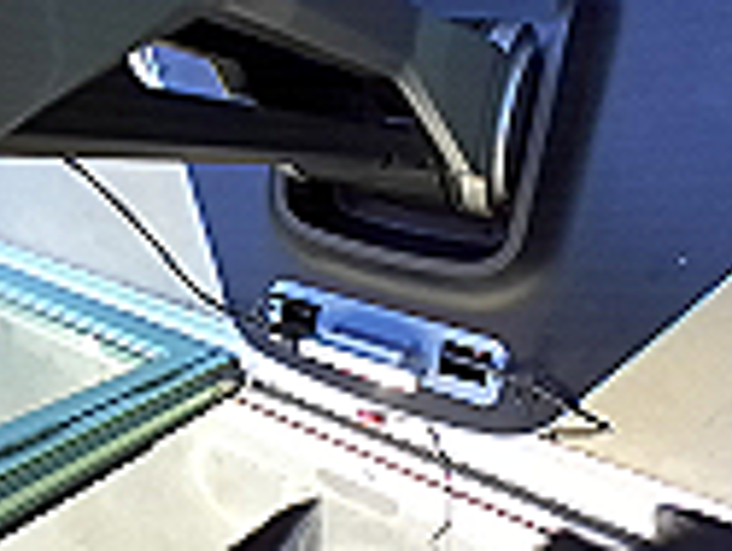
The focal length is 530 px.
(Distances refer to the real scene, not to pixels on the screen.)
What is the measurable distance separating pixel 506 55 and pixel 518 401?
0.812 ft

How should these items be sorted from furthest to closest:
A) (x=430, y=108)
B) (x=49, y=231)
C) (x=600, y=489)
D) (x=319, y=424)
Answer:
(x=49, y=231), (x=319, y=424), (x=600, y=489), (x=430, y=108)

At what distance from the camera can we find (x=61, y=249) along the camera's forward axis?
3.905ft

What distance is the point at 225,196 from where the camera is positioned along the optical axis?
51.9cm

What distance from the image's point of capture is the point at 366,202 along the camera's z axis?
1.512 ft

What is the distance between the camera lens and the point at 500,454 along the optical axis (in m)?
0.756

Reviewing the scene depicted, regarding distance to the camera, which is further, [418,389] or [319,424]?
[319,424]

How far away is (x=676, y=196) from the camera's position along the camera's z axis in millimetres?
334

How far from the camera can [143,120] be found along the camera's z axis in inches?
6.17

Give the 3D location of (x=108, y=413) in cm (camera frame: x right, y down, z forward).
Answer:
(-38.3, 20.7, 82.8)

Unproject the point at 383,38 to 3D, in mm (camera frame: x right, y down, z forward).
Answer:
(7, -97, 215)

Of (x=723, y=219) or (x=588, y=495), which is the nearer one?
(x=723, y=219)

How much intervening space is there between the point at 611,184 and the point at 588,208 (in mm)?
22

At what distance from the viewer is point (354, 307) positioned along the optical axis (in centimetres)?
45.9

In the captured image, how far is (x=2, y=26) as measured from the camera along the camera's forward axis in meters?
0.100

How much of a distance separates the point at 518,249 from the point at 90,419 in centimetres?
72.1

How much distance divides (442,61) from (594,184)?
160mm

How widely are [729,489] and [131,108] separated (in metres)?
0.727

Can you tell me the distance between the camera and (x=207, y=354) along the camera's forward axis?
3.261 ft

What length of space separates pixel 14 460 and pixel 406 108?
743 mm

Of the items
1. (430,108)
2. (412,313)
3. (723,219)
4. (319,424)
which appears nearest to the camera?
(430,108)

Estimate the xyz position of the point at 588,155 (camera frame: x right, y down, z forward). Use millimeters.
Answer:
(153, -83, 350)

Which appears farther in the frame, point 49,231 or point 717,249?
point 49,231
